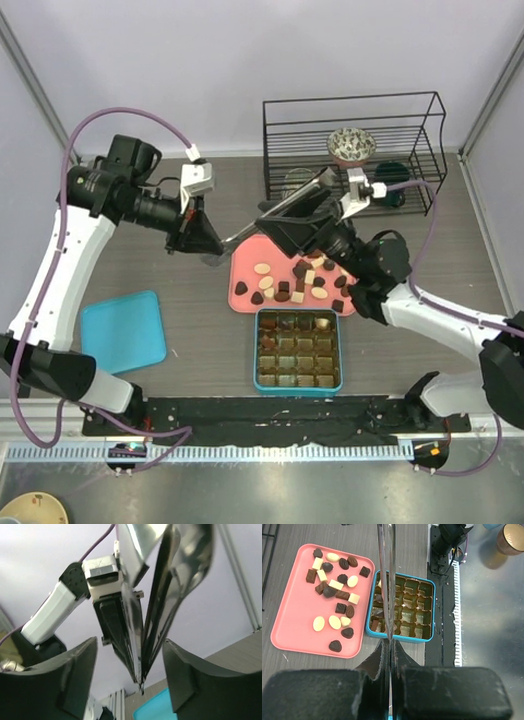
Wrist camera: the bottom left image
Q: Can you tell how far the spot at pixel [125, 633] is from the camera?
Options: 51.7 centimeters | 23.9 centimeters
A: 23.9 centimeters
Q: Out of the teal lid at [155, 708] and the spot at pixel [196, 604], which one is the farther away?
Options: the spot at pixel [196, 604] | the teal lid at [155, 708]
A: the spot at pixel [196, 604]
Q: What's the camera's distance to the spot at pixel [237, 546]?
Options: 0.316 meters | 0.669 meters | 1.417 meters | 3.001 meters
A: 0.669 meters
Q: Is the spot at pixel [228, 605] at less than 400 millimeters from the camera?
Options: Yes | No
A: No
